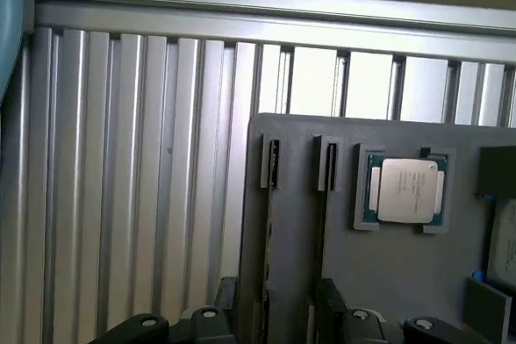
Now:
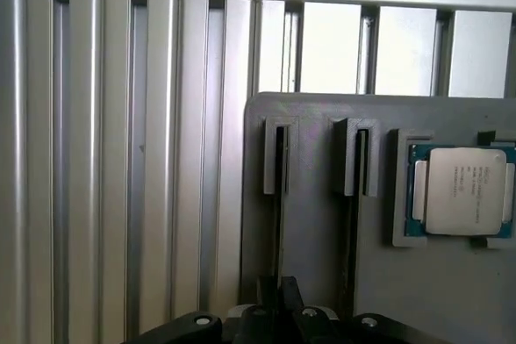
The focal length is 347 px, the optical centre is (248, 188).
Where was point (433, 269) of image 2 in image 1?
[384, 248]
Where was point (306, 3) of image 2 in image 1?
[296, 47]
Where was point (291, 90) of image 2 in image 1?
[283, 111]
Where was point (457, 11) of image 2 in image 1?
[408, 57]
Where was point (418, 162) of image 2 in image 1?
[374, 168]
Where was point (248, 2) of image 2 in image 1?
[253, 45]
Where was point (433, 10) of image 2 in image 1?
[390, 56]
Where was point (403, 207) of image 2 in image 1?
[361, 200]
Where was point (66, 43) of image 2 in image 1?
[116, 71]
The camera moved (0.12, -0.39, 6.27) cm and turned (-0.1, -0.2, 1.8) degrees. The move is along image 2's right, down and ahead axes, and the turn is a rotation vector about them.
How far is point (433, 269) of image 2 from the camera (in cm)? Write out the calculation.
Match in image 1: (384, 248)
Lens distortion: small
With the camera's turn undone = (384, 248) rotated by (0.1, 0.2, -1.8) degrees = (387, 243)
Parallax in x = 387 − 433 = -46 px
Pixels from centre = 387 − 248 = 139 px
Depth = (focal length × move right − pixels from centre × move ahead) ÷ parallax = (347 × 0.12 − 139 × 6.27) ÷ (-46) = (41.64 − 871.53) ÷ (-46) = -829.89 ÷ (-46) = 18.0 cm
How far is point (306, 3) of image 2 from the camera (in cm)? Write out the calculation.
Match in image 1: (296, 47)
Lens distortion: small
With the camera's turn undone = (296, 47) rotated by (0.1, 0.2, -1.8) degrees = (293, 45)
Parallax in y = 45 − 3 = 42 px
Pixels from centre = 45 − 188 = -143 px
Depth = (focal length × move down − pixels from centre × move ahead) ÷ parallax = (347 × (-0.39) − (-143) × 6.27) ÷ 42 = (-135.33 − (-896.61)) ÷ 42 = 761.28 ÷ 42 = 18.1 cm
